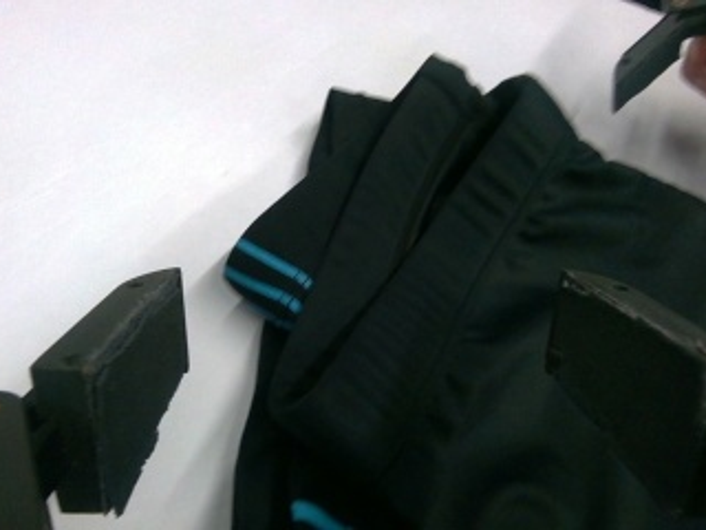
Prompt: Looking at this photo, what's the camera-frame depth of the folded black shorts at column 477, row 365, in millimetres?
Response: About 146 mm.

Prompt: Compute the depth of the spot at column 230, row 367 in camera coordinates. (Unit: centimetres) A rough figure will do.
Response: About 15 cm.

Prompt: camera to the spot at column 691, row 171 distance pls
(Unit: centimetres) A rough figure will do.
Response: About 28 cm.

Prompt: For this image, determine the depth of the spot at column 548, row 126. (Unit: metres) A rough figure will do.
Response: About 0.19 m.

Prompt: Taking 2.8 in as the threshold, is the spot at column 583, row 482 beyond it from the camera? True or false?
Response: True.

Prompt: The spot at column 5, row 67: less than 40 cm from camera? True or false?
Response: True.

